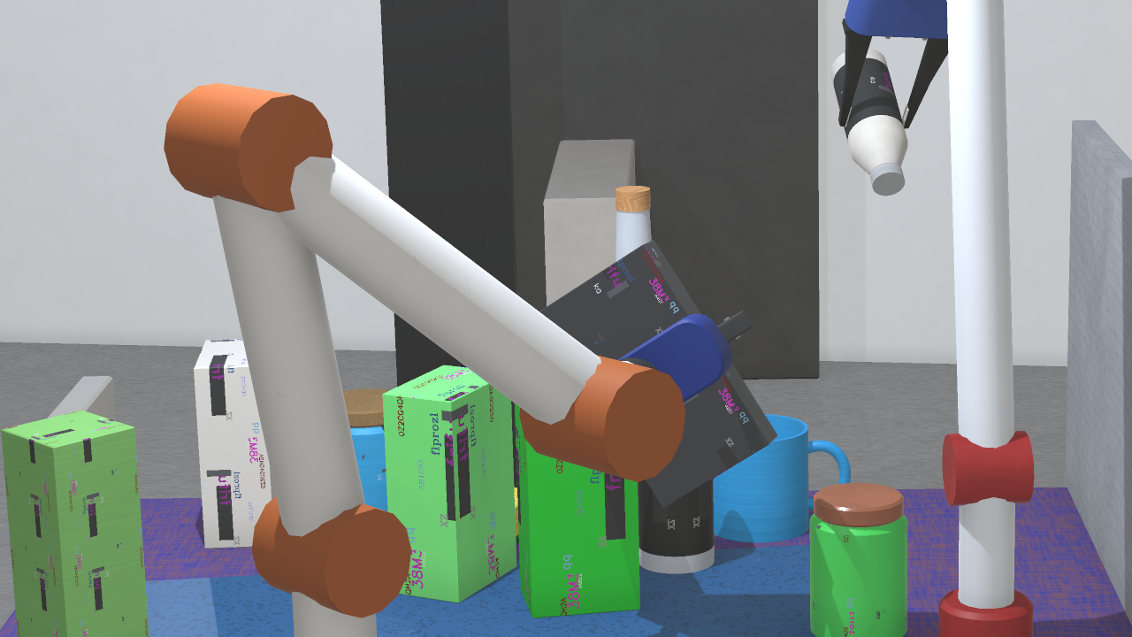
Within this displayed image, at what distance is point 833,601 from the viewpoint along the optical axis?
6.555ft

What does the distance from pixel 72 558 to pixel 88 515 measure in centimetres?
3.4

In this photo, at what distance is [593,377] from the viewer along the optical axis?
1715mm

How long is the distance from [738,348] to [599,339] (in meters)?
3.21

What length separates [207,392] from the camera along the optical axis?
2.25 m

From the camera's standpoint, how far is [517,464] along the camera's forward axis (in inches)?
83.58

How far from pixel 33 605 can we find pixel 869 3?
2.930ft

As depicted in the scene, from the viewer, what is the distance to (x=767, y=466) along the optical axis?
224.8 centimetres

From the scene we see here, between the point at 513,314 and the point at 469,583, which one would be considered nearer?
the point at 513,314

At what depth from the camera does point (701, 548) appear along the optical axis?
2.19 m

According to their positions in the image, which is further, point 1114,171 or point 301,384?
point 1114,171

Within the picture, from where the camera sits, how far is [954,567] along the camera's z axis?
2.19 m

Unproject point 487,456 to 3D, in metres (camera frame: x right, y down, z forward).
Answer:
(-0.064, 0.113, 2.153)

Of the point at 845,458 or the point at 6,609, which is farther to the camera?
the point at 6,609

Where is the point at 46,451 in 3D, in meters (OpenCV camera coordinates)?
(-0.382, 0.098, 1.927)

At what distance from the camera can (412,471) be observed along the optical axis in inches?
83.61

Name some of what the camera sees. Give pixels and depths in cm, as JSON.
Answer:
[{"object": "mug", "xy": [771, 487], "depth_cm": 225.3}, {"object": "bottle", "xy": [875, 123], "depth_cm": 240.7}]

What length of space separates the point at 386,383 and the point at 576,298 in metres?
3.28
